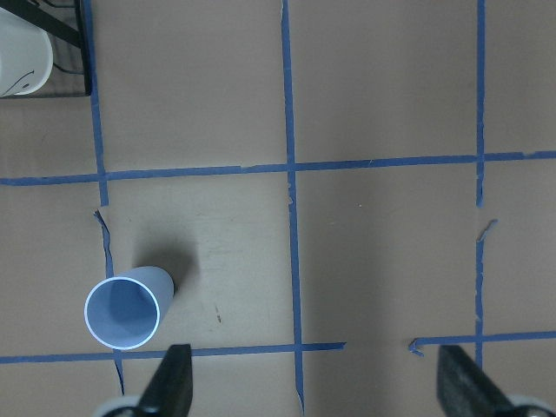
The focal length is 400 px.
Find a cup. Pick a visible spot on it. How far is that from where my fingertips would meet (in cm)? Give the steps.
Where the fingertips would meet: pixel (311, 354), depth ≈ 16.0 cm
Cup: pixel (128, 304), depth ≈ 50.7 cm
Forward = object depth - fingertip depth = 50.7 - 16.0 = 34.7 cm
Right of the fingertips ≈ -20.4 cm
Down from the fingertips ≈ 6.1 cm
Distance = √(forward² + right² + down²) = √(34.7² + (-20.4)² + 6.1²) = 40.7 cm
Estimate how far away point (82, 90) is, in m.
0.497
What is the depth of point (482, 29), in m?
0.497
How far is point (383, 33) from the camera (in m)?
0.497
